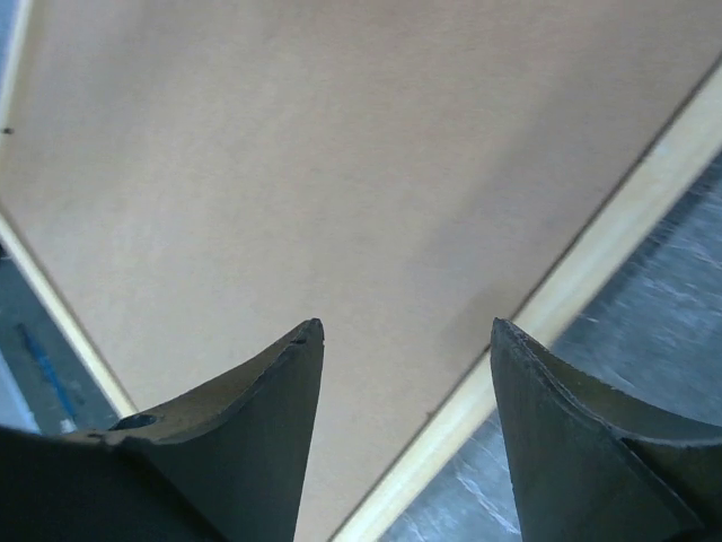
The board at (273, 163) closer than 190 millimeters to the fingertips? (Y/N)
Answer: Y
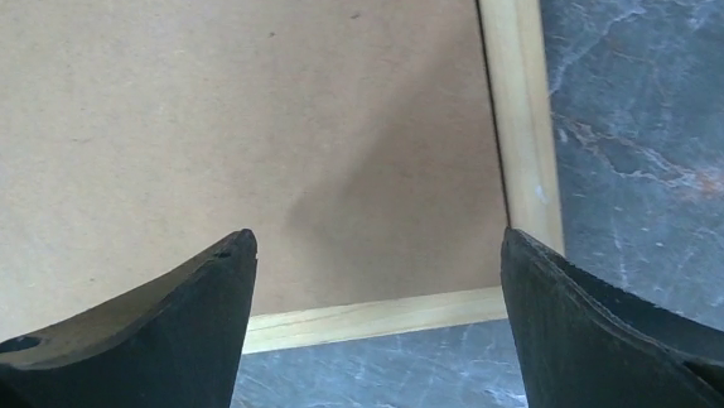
The smooth fibreboard backing board at (165, 54) closer than 40 millimeters to the fingertips? (Y/N)
Answer: N
